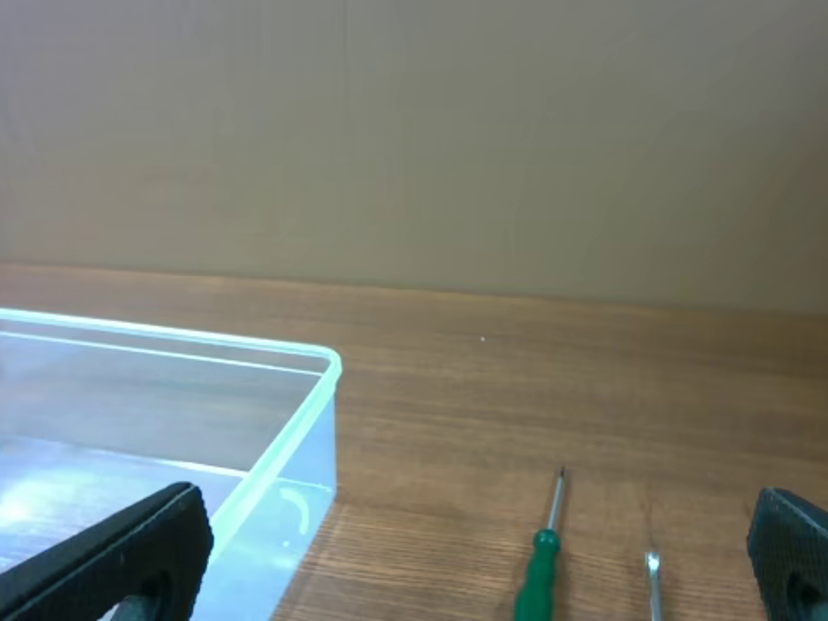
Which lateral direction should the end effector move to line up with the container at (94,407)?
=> left
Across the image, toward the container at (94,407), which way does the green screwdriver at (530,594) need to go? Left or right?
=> left
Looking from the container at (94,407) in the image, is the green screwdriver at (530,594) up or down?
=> down
